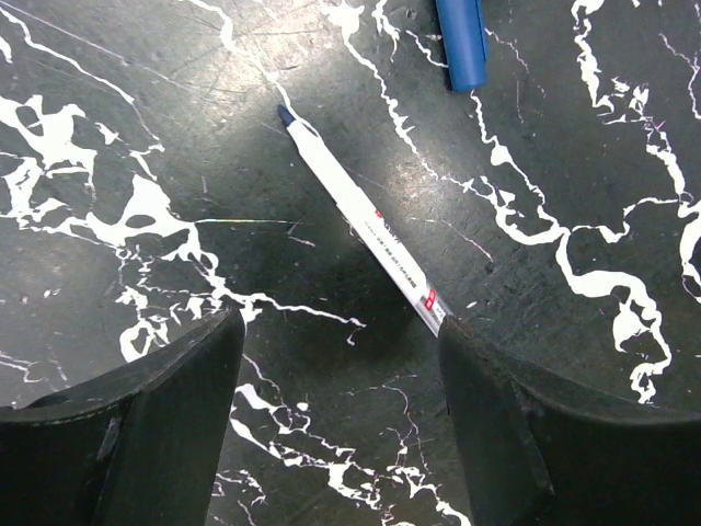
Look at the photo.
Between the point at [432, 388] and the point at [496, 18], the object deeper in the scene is the point at [432, 388].
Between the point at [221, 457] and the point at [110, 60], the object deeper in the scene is the point at [221, 457].
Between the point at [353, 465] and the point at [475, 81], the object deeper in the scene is the point at [353, 465].
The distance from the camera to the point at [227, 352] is thirteen centimetres.
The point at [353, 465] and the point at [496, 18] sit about eighteen centimetres from each other.
